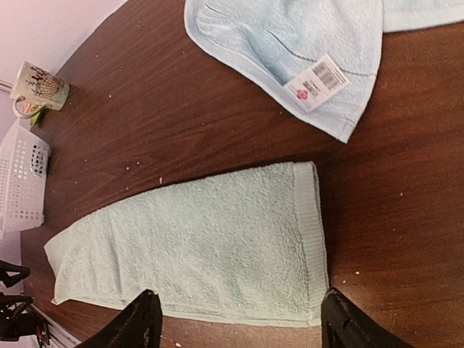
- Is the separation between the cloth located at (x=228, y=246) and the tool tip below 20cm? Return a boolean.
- True
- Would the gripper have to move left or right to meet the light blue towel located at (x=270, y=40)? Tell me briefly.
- Right.
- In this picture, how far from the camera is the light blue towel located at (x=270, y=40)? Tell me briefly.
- It's roughly 20.5cm from the lens.
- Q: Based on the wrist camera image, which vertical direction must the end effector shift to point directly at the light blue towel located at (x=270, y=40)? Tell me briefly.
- Camera frame says up.
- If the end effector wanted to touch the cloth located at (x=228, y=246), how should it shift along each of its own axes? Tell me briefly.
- The gripper should go 0.8cm left, 5.0cm down and 9.6cm forward.
